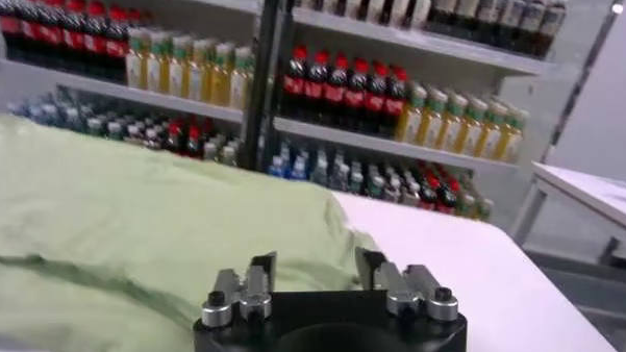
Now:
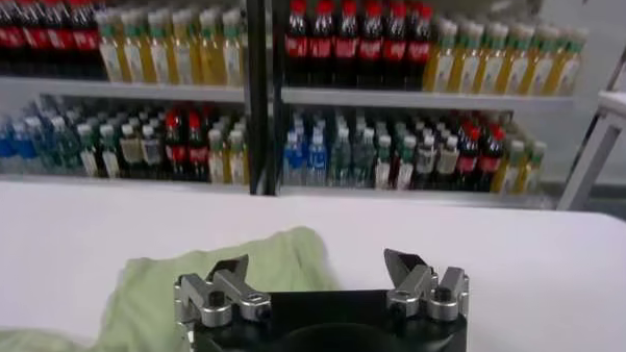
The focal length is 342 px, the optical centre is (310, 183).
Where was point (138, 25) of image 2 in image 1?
[163, 44]
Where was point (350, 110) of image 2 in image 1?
[332, 148]
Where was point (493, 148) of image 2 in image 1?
[449, 198]
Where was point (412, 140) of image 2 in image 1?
[381, 180]
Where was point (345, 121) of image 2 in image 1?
[325, 155]
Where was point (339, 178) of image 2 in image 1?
hidden
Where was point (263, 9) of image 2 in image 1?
[270, 51]
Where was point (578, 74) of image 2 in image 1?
[521, 147]
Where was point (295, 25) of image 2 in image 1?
[295, 68]
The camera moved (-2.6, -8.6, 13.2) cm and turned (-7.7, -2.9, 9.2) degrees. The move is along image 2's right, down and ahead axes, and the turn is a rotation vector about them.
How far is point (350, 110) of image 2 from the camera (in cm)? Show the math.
Same point in image 1: (332, 148)
Lens distortion: small
Corrected for the turn = (332, 148) rotated by (7.7, 2.9, -9.2) degrees = (340, 96)
Parallax in y = 96 - 110 = -14 px
Pixels from centre = 96 - 183 = -87 px
Depth = (focal length × move down - pixels from centre × move ahead) / parallax = (342 × (-8.6) - (-87) × 13.2) / (-14) = (-2941.2 - (-1148.4)) / (-14) = -1792.8 / (-14) = 128.1 cm
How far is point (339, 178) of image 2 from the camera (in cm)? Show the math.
Same point in image 1: hidden, so can't triangulate
Depth ≈ 115.2 cm
